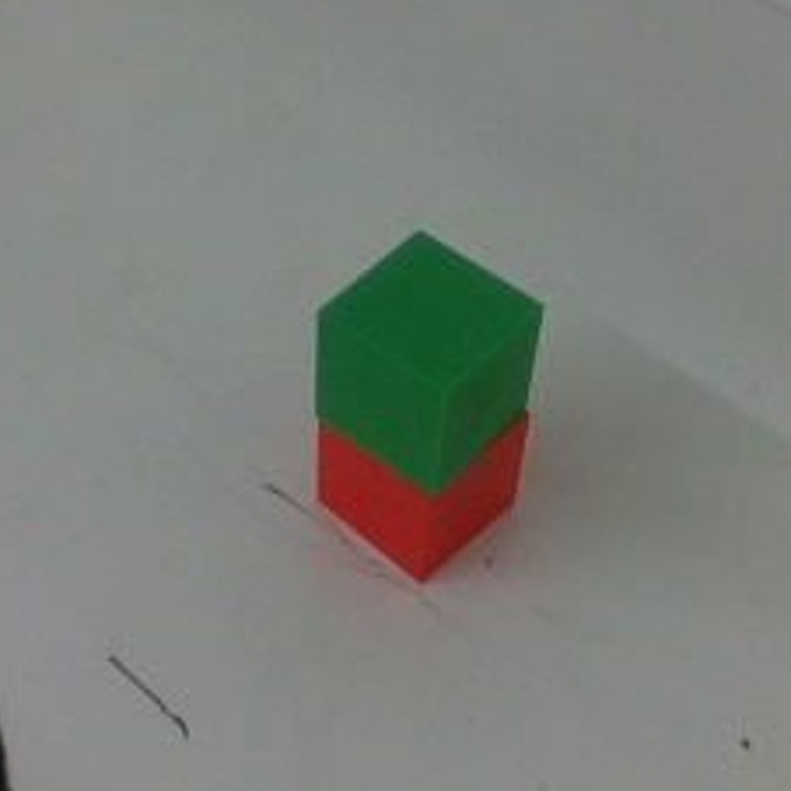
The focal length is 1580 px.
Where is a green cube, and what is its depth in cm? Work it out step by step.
Position in the image: (432, 327)
Endpoints: (336, 294), (514, 418)
Span in the image = √((514 − 336)² + (418 − 294)²) = 217 px
Physical span ≈ 7.0 cm
Distance from the camera = focal length × physical span ÷ span in the image = 1580 × 7.0 ÷ 217 = 51.0 cm
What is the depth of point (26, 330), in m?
0.596
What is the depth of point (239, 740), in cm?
48.8
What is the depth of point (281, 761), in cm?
48.5
